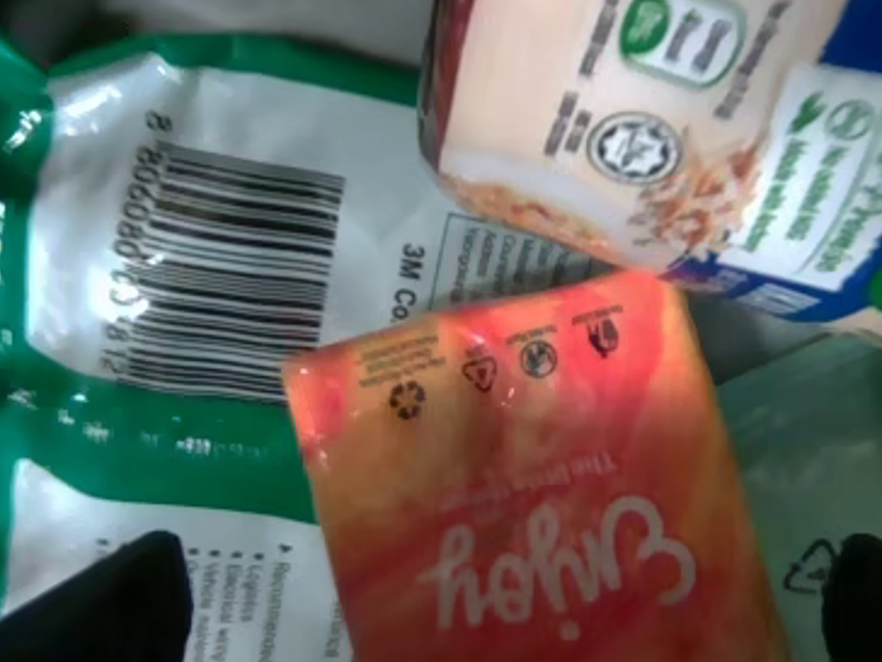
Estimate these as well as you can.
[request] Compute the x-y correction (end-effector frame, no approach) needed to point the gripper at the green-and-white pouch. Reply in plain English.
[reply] I'd say 0.046 m left and 0.024 m up.
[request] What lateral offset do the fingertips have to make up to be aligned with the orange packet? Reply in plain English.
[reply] Close to 0.005 m right.
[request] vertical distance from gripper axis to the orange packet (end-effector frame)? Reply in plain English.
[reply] Roughly 0.009 m up.
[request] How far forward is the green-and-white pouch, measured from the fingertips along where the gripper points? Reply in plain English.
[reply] About 0.035 m along the axis.
